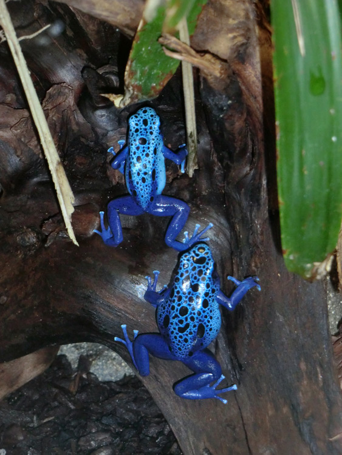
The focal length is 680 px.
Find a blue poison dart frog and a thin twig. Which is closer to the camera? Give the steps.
Blue poison dart frog: pixel (188, 323), depth ≈ 25.3 cm
Thin twig: pixel (189, 102), depth ≈ 21.6 cm
Comparison: 21.6 < 25.3
Answer: thin twig
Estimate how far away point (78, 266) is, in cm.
24.3
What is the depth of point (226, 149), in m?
0.220
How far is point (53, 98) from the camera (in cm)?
24.4
